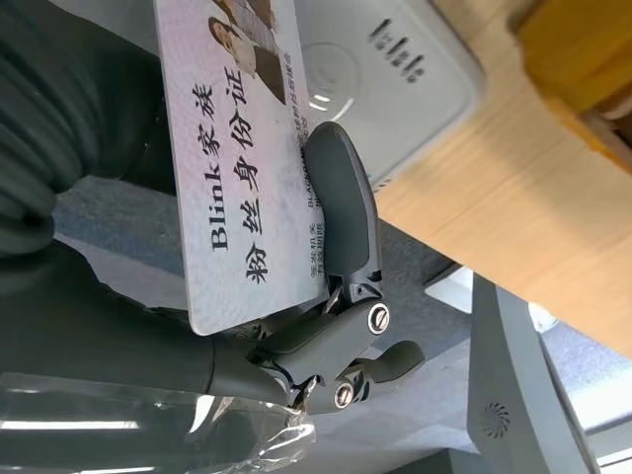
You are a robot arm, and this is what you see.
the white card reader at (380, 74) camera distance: 133 millimeters
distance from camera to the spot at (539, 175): 200 millimeters
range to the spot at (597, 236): 233 millimeters
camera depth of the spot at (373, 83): 135 millimeters
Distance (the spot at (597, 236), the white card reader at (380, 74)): 182 millimeters
